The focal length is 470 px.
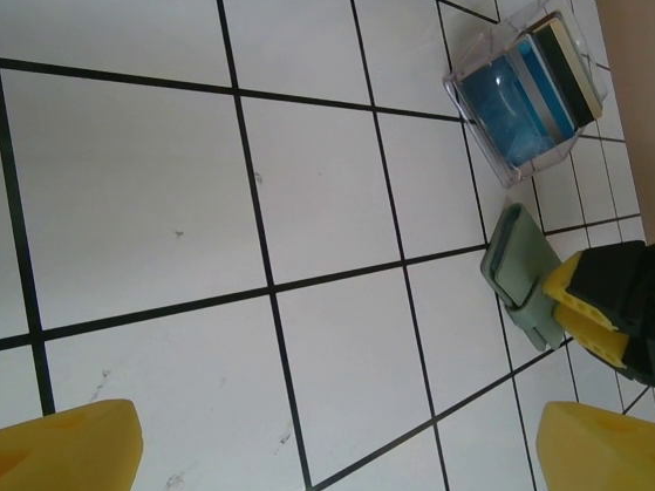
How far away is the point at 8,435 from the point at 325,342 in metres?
0.176

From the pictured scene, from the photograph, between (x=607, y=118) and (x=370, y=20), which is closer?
(x=370, y=20)

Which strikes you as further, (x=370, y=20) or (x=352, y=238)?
(x=370, y=20)

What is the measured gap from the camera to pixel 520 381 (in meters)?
0.356

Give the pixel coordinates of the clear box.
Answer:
(476, 110)

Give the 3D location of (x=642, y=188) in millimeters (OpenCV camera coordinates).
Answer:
(446, -81, 646)

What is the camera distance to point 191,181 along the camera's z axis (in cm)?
20.9

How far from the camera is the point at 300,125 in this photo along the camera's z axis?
0.256 meters

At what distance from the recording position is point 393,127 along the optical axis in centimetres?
30.7

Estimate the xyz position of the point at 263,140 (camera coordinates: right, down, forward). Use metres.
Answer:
(-0.033, -0.054, 0.238)

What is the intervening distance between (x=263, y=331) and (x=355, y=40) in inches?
7.63

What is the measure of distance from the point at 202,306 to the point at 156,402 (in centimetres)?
4.3

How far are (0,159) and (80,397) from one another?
9.0 cm

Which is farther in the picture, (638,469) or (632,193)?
(632,193)

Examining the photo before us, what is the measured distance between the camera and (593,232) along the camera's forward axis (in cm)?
49.9

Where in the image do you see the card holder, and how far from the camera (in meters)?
[513,264], 0.356 meters

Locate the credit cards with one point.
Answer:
(518,89)

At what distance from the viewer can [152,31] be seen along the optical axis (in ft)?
0.687

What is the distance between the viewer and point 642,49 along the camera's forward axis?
2.104 feet

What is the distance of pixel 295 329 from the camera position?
0.232 metres
